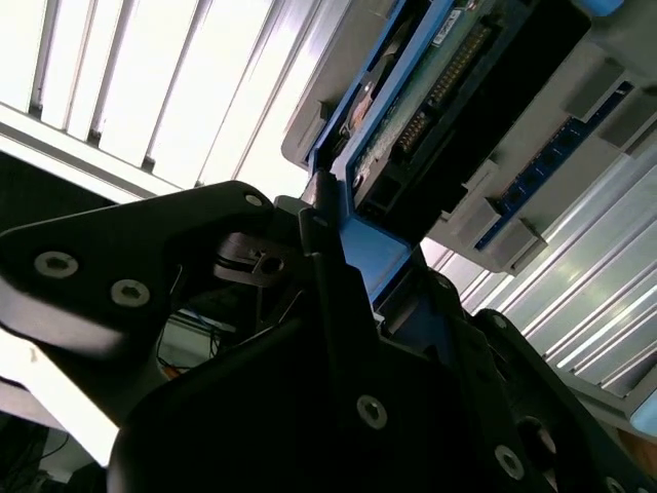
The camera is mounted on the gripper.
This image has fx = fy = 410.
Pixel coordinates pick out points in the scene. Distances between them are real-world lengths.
* **d(the spot at (x=278, y=182), the spot at (x=379, y=152)):** 0.177m
* **d(the spot at (x=491, y=51), the spot at (x=413, y=341)):** 0.080m
* **d(the spot at (x=384, y=150), the spot at (x=147, y=382)):** 0.095m
* **the spot at (x=384, y=150) observed depth:** 0.130m
